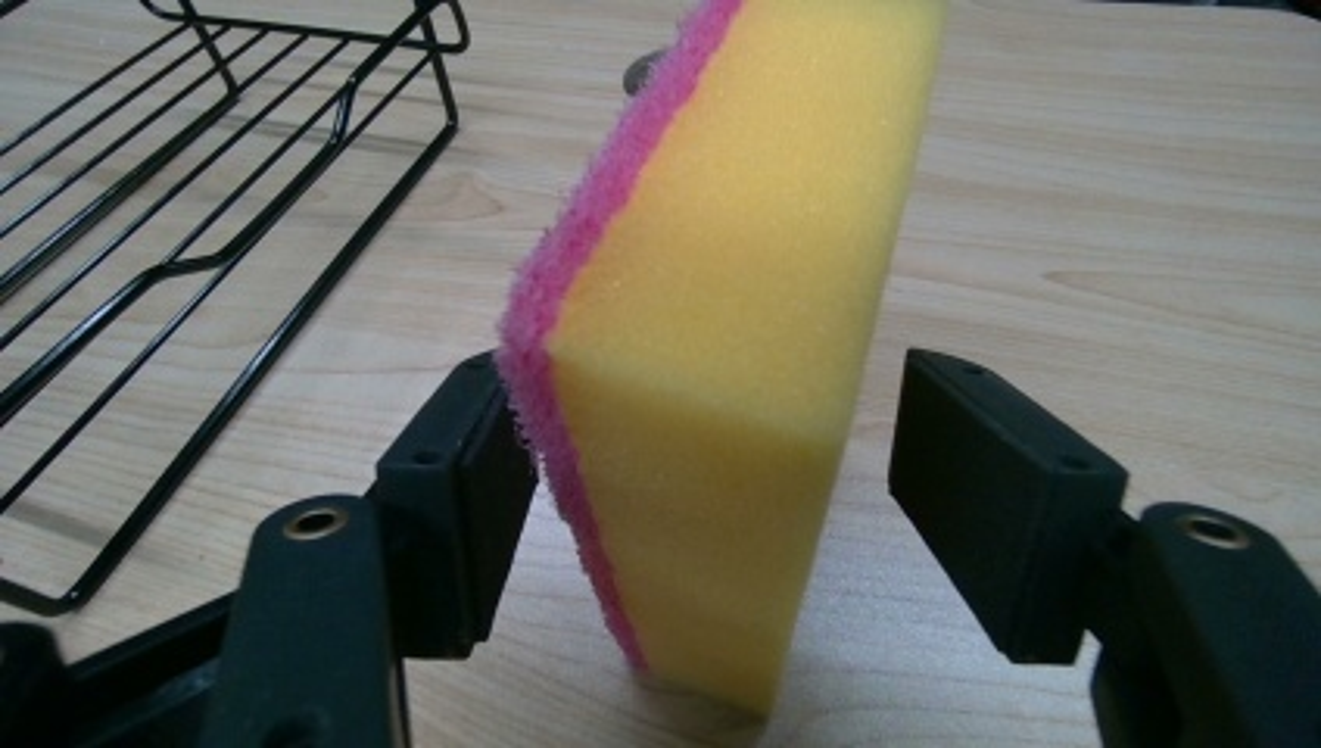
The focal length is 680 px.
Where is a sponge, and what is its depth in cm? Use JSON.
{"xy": [686, 328], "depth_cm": 5.2}
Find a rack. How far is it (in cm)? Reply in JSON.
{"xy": [222, 123], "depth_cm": 27.5}
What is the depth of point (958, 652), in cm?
14.0
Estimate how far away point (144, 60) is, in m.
0.309
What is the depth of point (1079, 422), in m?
0.171
